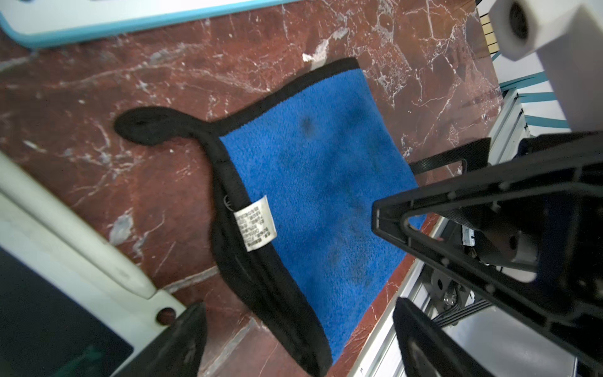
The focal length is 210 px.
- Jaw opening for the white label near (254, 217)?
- 18mm
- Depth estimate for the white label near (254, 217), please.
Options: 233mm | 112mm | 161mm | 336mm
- 112mm
